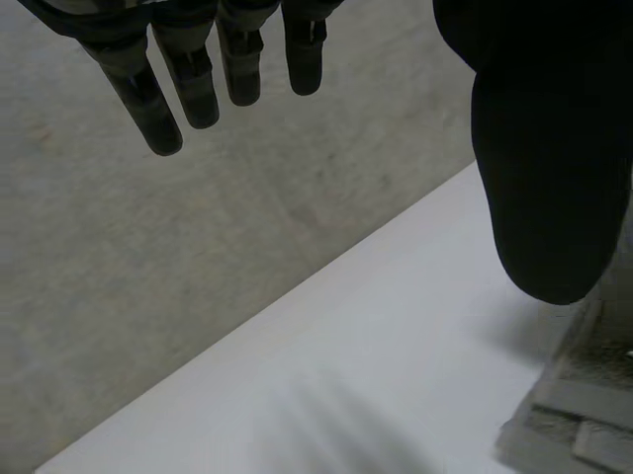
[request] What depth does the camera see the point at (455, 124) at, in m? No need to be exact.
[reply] 0.82 meters
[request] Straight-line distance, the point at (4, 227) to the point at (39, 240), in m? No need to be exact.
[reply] 0.04 meters
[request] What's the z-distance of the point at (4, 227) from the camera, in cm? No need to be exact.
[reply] 54 centimeters
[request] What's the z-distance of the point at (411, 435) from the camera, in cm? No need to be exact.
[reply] 27 centimeters
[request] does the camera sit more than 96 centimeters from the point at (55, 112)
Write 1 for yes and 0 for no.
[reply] 0
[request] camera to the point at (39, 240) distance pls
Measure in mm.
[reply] 557 millimeters
